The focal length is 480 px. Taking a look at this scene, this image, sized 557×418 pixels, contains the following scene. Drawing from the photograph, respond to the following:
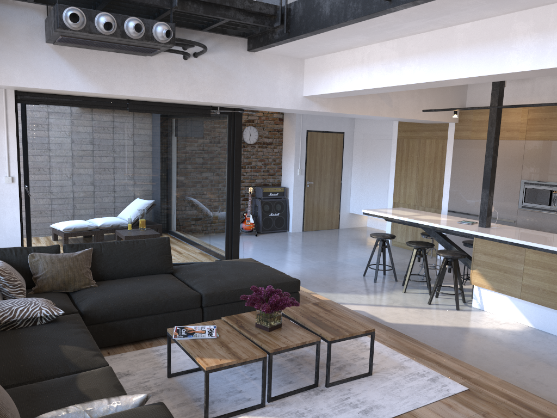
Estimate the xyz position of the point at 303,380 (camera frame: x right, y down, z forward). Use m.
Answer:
(0.17, 1.13, 3.33)

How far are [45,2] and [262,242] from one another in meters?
5.51

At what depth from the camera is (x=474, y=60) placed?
13.1 feet

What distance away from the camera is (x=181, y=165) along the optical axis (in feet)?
20.1

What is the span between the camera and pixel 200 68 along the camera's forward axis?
530 cm

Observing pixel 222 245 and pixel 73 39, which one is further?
pixel 222 245

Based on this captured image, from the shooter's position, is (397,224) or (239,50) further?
(397,224)

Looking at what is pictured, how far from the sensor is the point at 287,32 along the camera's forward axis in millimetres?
4805

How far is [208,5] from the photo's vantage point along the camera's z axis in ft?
14.9

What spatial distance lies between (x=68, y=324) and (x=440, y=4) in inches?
136

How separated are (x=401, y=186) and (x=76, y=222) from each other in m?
5.55

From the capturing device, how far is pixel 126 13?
4766 millimetres

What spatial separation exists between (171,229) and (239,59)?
229 cm

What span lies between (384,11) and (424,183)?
498 cm

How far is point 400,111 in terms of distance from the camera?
6978mm

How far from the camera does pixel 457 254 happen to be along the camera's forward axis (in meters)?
5.54

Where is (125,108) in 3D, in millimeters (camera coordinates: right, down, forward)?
(-1705, -1210, 5390)

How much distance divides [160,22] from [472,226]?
418 centimetres

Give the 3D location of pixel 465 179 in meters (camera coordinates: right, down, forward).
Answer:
(2.96, -0.59, 7.62)

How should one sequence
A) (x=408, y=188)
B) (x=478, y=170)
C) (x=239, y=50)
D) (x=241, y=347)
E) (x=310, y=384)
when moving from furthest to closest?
1. (x=408, y=188)
2. (x=478, y=170)
3. (x=239, y=50)
4. (x=310, y=384)
5. (x=241, y=347)

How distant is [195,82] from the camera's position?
5291 millimetres

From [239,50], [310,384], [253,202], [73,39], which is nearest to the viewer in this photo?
[310,384]

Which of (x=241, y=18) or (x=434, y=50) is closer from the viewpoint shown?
(x=434, y=50)
